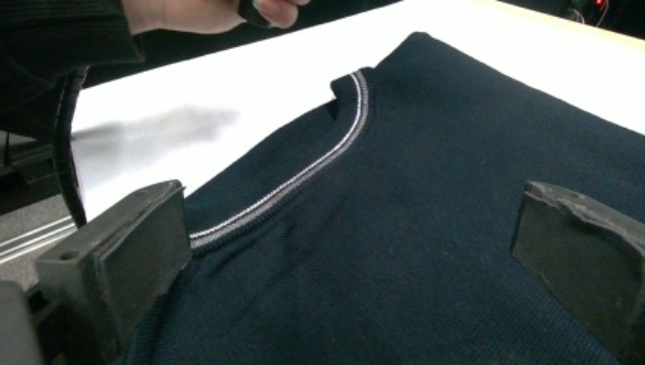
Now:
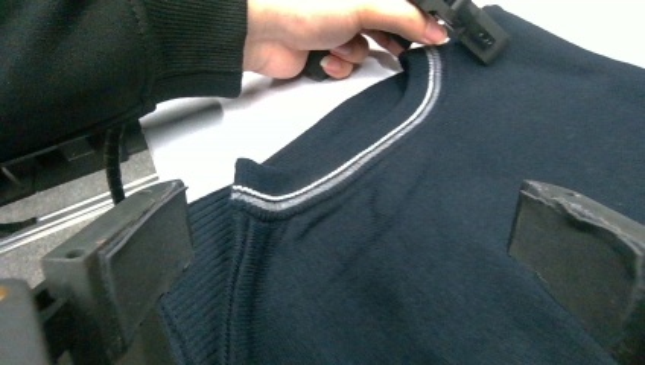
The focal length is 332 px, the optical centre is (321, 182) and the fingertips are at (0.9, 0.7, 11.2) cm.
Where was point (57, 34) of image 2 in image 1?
out of view
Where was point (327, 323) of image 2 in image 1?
[228, 363]
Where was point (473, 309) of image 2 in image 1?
[370, 341]
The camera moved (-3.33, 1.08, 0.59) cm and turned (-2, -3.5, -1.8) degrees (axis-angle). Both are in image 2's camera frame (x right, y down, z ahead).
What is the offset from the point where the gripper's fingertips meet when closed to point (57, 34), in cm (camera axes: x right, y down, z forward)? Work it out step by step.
In image 1: out of view, so can't triangulate
Depth ≈ 15.6 cm
Right of the camera ≈ -12.6 cm
Down from the camera ≈ -7.0 cm
From the fingertips = (right, down, depth) − fingertips = (-12.6, -7.0, 15.6) − (0.9, 0.7, 11.2) = (-13.5, -7.7, 4.4) cm
Between the fingers? no
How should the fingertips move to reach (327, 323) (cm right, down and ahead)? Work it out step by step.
In image 1: (228, 363)
Lens distortion: small
Without the rotation = (228, 363) rotated by (2, 3.5, 1.8) degrees = (246, 343)
Parallax in x = 246 − 327 = -81 px
Pixels from centre = 246 − 321 = -75 px
Depth = (focal length × move right − pixels from centre × move ahead) ÷ parallax = (332 × (-3.33) − (-75) × 0.59) ÷ (-81) = (-1105.56 − (-44.25)) ÷ (-81) = -1061.31 ÷ (-81) = 13.1 cm
Right of the camera = (x − centre x) × depth ÷ focal length = (327 − 321) × 13.1 ÷ 332 = 0.2 cm
Down from the camera = (y − centre y) × depth ÷ focal length = (323 − 182) × 13.1 ÷ 332 = 5.6 cm
From the fingertips = (right, down, depth) − fingertips = (0.2, 5.6, 13.1) − (0.9, 0.7, 11.2) = (-0.7, 4.9, 1.9) cm
Between the fingers? no
